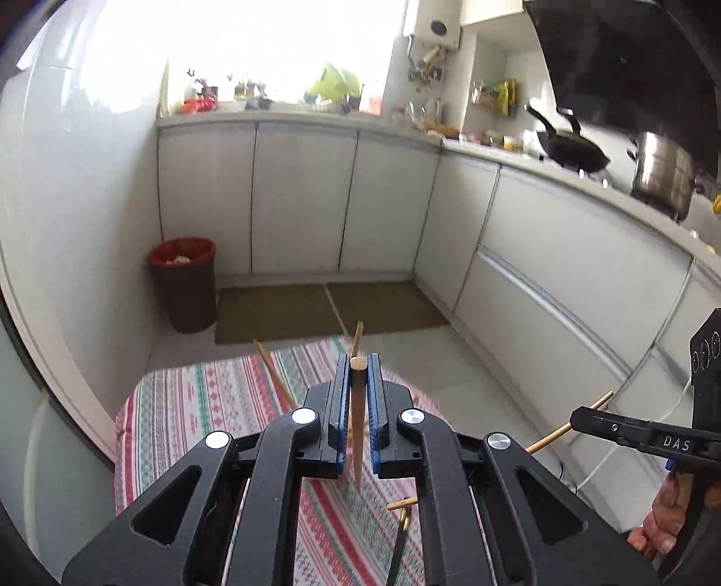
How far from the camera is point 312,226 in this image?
1176 mm

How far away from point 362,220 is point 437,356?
0.680 meters

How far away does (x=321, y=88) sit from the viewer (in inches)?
43.46

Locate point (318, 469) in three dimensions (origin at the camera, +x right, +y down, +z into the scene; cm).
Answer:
(-1.2, 5.0, 6.8)

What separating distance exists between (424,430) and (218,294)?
1.296m

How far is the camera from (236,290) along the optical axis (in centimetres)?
122.9

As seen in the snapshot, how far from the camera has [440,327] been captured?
48.87 inches

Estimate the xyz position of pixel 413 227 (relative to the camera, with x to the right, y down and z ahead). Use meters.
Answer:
(0.264, -0.336, 1.345)

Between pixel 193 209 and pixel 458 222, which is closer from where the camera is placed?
pixel 193 209

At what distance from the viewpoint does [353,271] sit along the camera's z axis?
1.384m

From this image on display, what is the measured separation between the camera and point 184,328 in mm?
919

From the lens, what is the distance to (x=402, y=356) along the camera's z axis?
3.413 feet

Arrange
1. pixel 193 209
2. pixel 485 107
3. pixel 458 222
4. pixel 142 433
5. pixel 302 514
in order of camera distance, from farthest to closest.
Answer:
pixel 485 107 → pixel 458 222 → pixel 193 209 → pixel 142 433 → pixel 302 514

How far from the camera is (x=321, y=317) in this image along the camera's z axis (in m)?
1.168

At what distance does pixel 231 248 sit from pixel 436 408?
1.017 m

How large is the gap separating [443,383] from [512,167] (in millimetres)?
813

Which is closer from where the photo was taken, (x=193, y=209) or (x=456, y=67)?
(x=193, y=209)

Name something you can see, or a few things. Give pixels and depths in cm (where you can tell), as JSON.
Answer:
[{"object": "dark chopstick", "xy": [399, 548]}, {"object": "red liner", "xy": [159, 258]}, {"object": "wooden chopstick", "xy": [357, 419]}, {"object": "striped cloth", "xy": [203, 406], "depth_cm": 42.6}]
